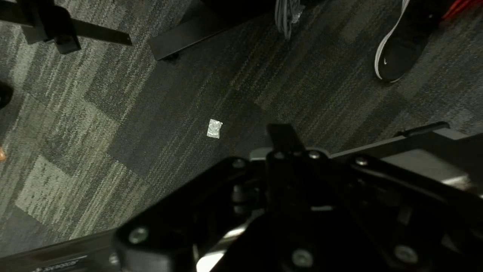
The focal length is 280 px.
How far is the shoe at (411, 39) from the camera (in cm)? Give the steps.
True size ≈ 11.3 cm
Edges: (392, 29), (424, 47)
Size in pixels = √((424 - 392)² + (47 - 29)²) = 37 px
Distance = focal length × true size / size in pixels = 280 × 11.3 / 37 = 85.5 cm
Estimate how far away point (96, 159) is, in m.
1.114
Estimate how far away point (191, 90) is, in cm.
101.0
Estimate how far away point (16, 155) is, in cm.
118.5
